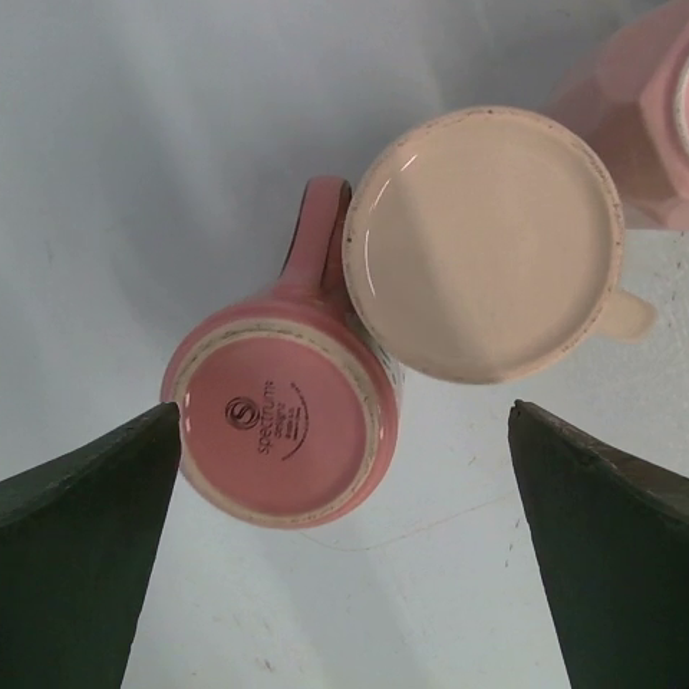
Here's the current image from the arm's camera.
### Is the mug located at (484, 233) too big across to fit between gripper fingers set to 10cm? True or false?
False

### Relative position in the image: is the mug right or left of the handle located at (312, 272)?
Right

